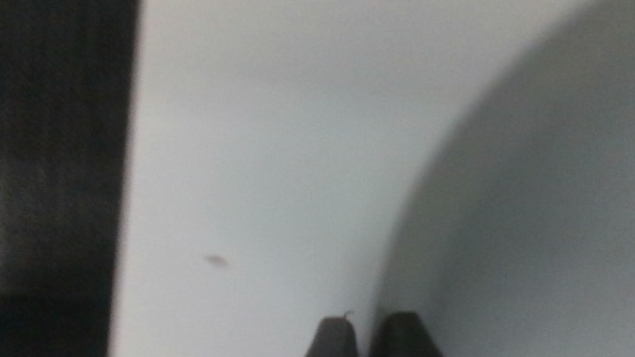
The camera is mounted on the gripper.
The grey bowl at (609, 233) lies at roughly 5.1 inches from the camera.
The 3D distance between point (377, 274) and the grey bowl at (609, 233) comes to 1.9 inches.
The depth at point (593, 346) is 5.2 inches.
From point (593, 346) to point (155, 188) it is 3.8 inches.
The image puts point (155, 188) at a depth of 5.4 inches.
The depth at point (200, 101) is 5.4 inches.
